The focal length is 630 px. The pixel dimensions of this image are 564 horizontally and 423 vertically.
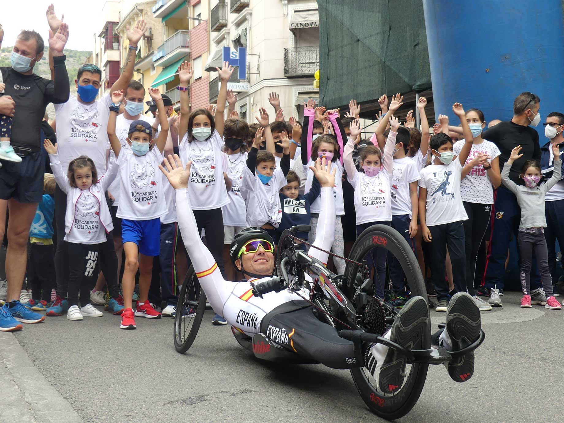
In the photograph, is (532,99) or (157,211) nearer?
(157,211)

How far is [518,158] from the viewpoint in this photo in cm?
715

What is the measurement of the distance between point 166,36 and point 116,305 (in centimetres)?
4657

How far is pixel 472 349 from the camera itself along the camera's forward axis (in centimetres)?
280

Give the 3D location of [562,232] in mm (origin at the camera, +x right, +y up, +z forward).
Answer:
(3208, -244, 7139)

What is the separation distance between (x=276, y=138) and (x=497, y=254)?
2832mm

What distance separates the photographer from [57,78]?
18.7ft

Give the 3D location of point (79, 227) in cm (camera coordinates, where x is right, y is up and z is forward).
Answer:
(-196, -16, 610)

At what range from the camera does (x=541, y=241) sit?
6679 mm

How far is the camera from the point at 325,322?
3560 millimetres

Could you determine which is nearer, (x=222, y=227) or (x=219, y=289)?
(x=219, y=289)

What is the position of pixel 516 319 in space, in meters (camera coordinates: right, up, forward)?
(2.18, -1.00, 5.80)

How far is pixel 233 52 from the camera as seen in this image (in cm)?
3089

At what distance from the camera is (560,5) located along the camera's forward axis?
26.9 ft

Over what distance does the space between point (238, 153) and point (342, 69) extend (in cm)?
1138

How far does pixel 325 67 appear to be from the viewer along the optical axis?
726 inches

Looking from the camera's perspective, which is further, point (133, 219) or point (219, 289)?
point (133, 219)

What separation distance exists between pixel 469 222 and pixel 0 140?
4.68 metres

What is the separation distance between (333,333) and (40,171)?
3.49 m

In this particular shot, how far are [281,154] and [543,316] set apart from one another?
11.2 feet

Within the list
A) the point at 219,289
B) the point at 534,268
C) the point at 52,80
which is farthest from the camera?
the point at 534,268

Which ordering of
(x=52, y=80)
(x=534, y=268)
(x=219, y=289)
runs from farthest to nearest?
1. (x=534, y=268)
2. (x=52, y=80)
3. (x=219, y=289)

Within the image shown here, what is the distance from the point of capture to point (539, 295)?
669cm
